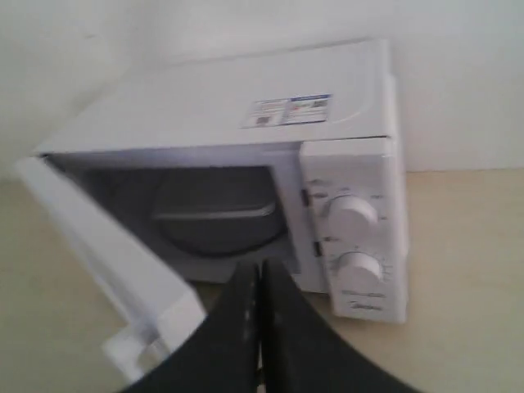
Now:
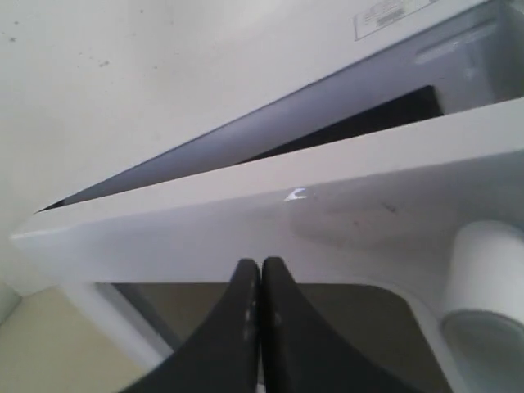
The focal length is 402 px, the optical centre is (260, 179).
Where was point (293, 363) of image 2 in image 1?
on the gripper
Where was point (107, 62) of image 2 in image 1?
[95, 25]
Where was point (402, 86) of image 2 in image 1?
[255, 161]
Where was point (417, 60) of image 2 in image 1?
[264, 153]
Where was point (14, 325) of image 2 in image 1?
out of view
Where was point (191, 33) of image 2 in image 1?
[167, 29]
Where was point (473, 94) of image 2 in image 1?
[288, 177]
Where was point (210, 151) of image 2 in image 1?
[147, 156]
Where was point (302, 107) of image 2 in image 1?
[203, 153]
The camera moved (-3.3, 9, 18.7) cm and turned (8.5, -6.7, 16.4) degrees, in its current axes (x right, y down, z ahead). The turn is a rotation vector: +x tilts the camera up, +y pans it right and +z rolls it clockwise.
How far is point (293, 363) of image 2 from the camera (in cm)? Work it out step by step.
Same point in image 1: it moves with the camera, so can't triangulate
Estimated depth ≈ 6.7 cm
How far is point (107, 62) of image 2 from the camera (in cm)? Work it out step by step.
Same point in image 1: (95, 25)
Lens distortion: small
With the camera's turn undone = (95, 25) rotated by (-8.5, 6.7, -16.4) degrees = (127, 136)
Shift in y = 136 - 62 = 74 px
Pixels from centre = 136 - 179 = -43 px
Depth = (focal length × move down - pixels from centre × move ahead) / shift = (402 × 9 - (-43) × 18.7) / 74 = (3618 - (-804.1)) / 74 = 4422.1 / 74 = 59.8 cm
